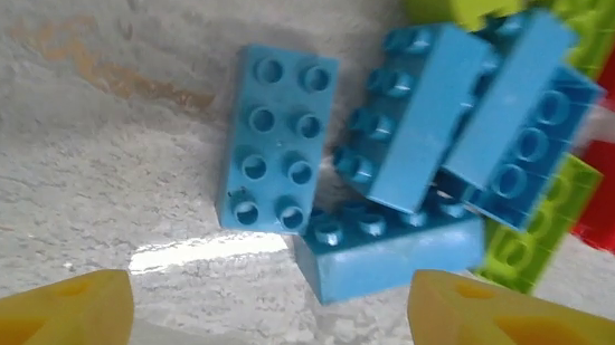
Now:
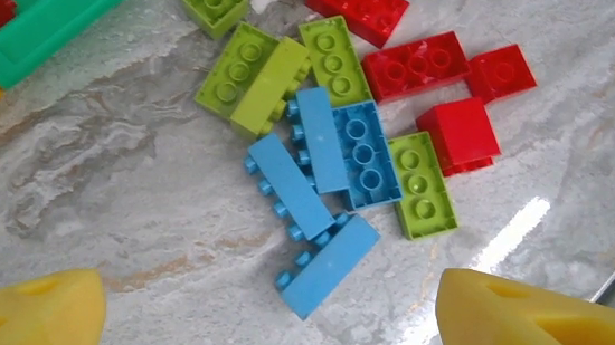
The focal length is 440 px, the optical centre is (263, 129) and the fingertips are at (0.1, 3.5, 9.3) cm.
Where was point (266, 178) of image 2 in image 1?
[418, 79]
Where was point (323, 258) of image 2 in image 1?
[403, 245]
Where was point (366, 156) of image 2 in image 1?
[525, 148]
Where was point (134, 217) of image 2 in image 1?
out of view
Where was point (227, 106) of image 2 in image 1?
out of view
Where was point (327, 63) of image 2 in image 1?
out of view
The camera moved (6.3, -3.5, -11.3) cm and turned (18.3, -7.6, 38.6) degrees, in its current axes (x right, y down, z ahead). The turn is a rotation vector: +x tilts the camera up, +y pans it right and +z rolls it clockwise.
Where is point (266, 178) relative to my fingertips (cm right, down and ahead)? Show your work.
In image 1: (418, 79)
Lens distortion: small
With the camera's turn undone = (418, 79) rotated by (-18.3, 7.6, -38.6) degrees = (457, 102)
Disparity in x = 457 − 266 = 191 px
Pixels from centre = 457 − 263 = 194 px
Depth = (focal length × move right − pixels from centre × move ahead) / disparity = (440 × 6.3 − 194 × (-11.3)) / 191 = (2772 − (-2192.2)) / 191 = 4964.2 / 191 = 26.0 cm
Right of the camera = (x − centre x) × depth / focal length = (266 − 263) × 26.0 / 440 = 0.2 cm
Down from the camera = (y − centre y) × depth / focal length = (178 − 129) × 26.0 / 440 = 2.9 cm
Offset = (right, down, depth) − fingertips = (0.2, 2.9, 26.0) − (0.1, 3.5, 9.3) = (0.1, -0.6, 16.7) cm
Would the fingertips close on that exact spot? no
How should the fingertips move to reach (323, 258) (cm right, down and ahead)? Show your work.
In image 1: (403, 245)
Lens distortion: small
With the camera's turn undone = (403, 245) rotated by (-18.3, 7.6, -38.6) degrees = (587, 253)
Disparity in x = 587 − 323 = 264 px
Pixels from centre = 587 − 263 = 324 px
Depth = (focal length × move right − pixels from centre × move ahead) / disparity = (440 × 6.3 − 324 × (-11.3)) / 264 = (2772 − (-3661.2)) / 264 = 6433.2 / 264 = 24.4 cm
Right of the camera = (x − centre x) × depth / focal length = (323 − 263) × 24.4 / 440 = 3.3 cm
Down from the camera = (y − centre y) × depth / focal length = (258 − 129) × 24.4 / 440 = 7.2 cm
Offset = (right, down, depth) − fingertips = (3.3, 7.2, 24.4) − (0.1, 3.5, 9.3) = (3.2, 3.7, 15.1) cm
Would the fingertips close on that exact spot? no
